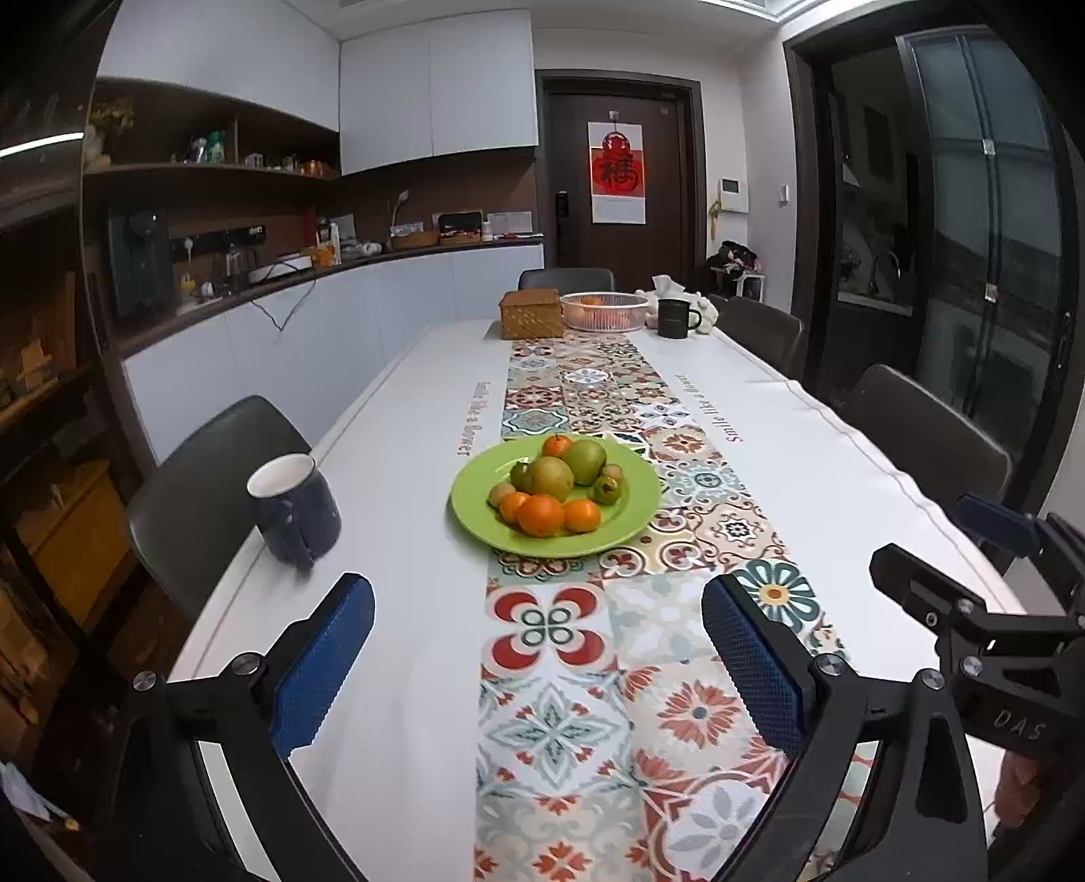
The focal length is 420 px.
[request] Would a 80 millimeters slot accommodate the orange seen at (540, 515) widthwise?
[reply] Yes.
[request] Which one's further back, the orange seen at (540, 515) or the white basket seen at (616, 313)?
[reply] Of the orange seen at (540, 515) and the white basket seen at (616, 313), the more remote from the camera is the white basket.
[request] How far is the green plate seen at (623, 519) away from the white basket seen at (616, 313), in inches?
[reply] Measured point to point, the green plate seen at (623, 519) and the white basket seen at (616, 313) are 31.7 inches apart.
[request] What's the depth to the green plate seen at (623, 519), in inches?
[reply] Seen from the camera, the green plate seen at (623, 519) lies at a depth of 15.5 inches.
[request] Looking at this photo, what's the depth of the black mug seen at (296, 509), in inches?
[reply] The black mug seen at (296, 509) has a depth from the camera of 13.5 inches.
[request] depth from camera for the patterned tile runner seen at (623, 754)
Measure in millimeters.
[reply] The distance between the lens and the patterned tile runner seen at (623, 754) is 212 millimeters.
